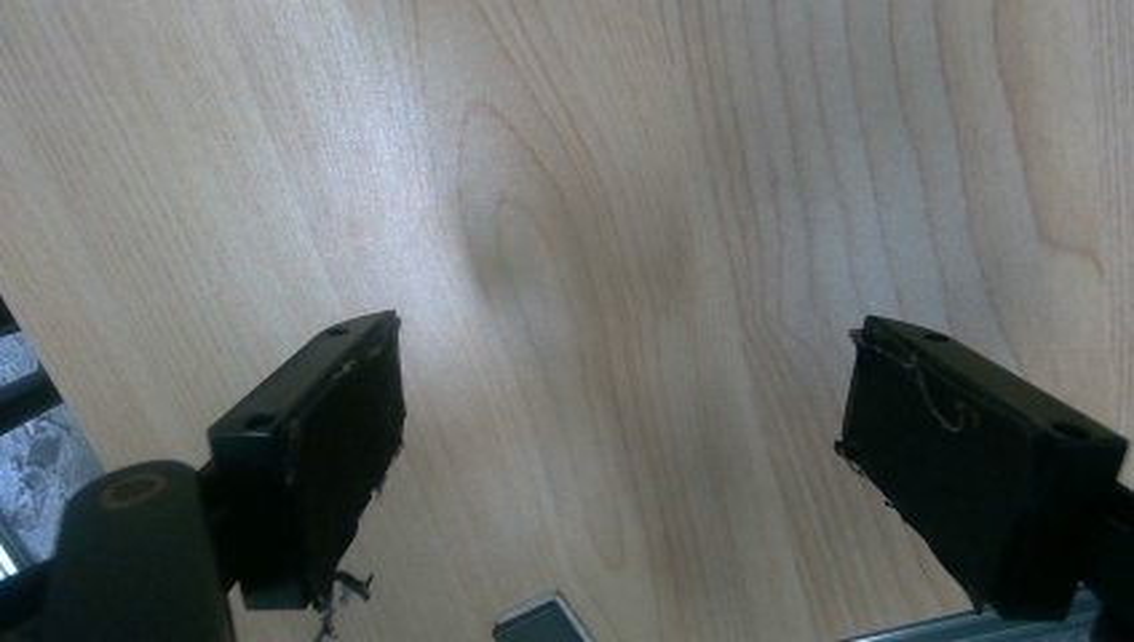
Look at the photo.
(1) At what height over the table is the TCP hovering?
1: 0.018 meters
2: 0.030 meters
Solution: 2
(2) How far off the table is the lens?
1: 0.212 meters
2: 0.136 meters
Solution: 2
